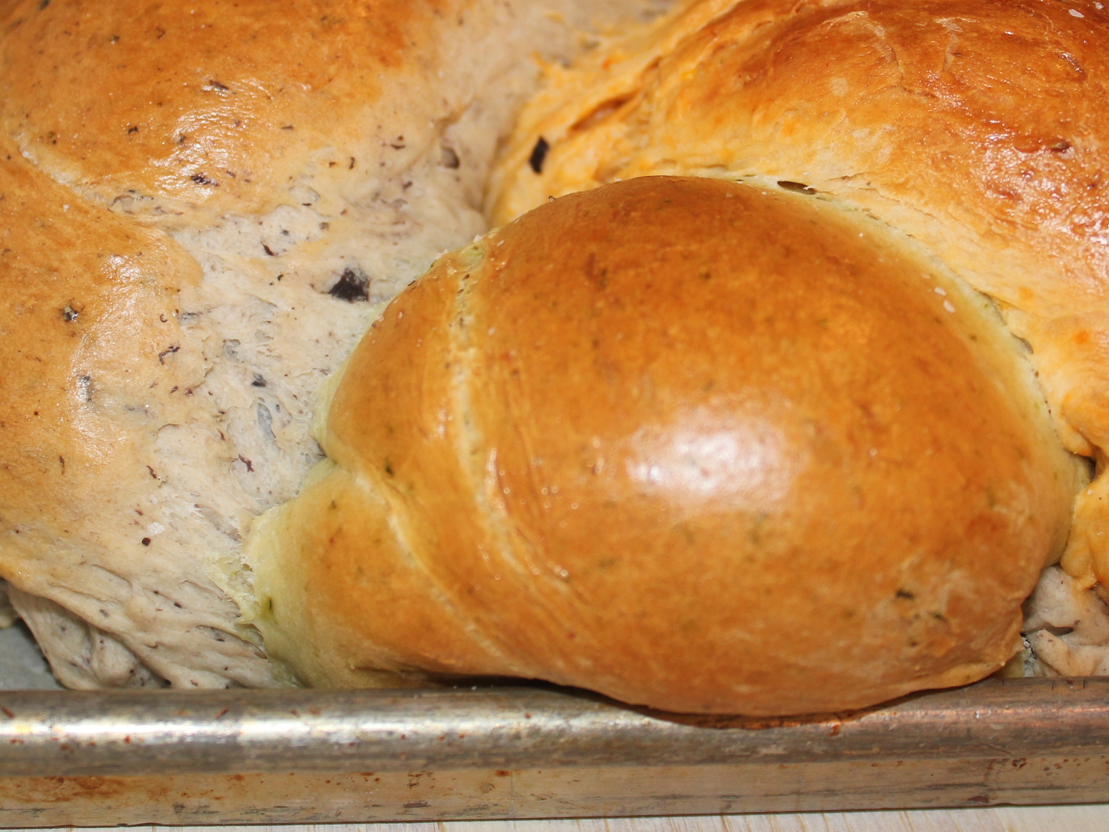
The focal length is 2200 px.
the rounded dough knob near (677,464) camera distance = 28 cm
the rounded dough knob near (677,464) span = 10 cm
